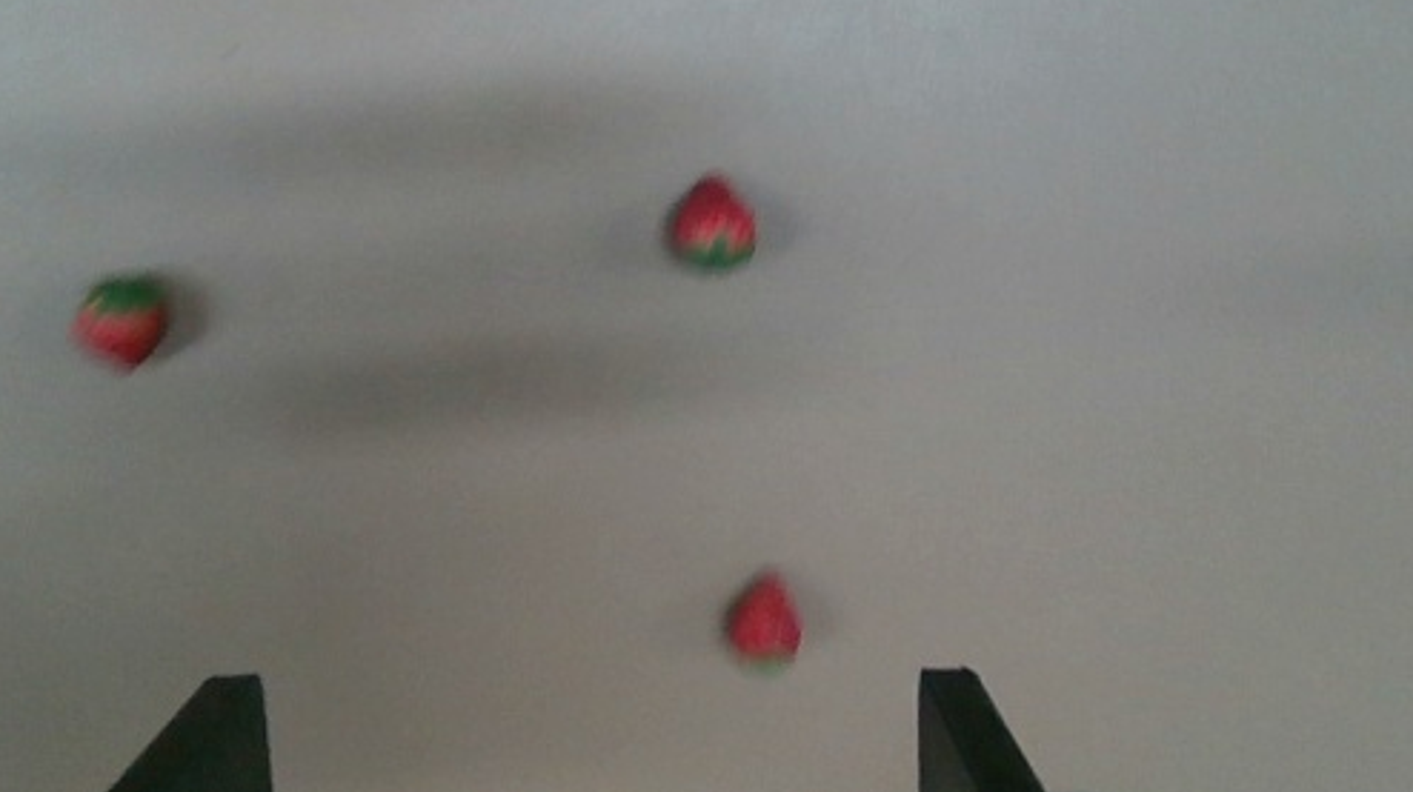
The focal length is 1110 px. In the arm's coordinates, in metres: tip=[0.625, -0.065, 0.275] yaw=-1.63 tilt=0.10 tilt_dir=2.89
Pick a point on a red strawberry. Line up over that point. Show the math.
Red strawberry: at (124, 315)
Going straight down, the gripper lands at: (646, 292)
Error right in the image ~ -0.195 m
Error up in the image ~ -0.001 m
Image right, in the arm's axes = (cos(yaw), sin(yaw)) = (cos(-1.63), sin(-1.63)) = (-0.059, -0.998)
Image up, in the arm's axes = (-sin(yaw), cos(yaw)) = (0.998, -0.059)
Move = error right * image right + error up * image up = -0.195 * (-0.059, -0.998) + (-0.001) * (0.998, -0.059) = (0.011, 0.195) m
New position = tip + move = (0.625, -0.065) + (0.011, 0.195) = (0.636, 0.130) m
Distance to move = sqrt(0.011**2 + 0.195**2) = 0.195 m
Lined up to begin with (within 0.02 m)? 0.195 >= 0.02, so no
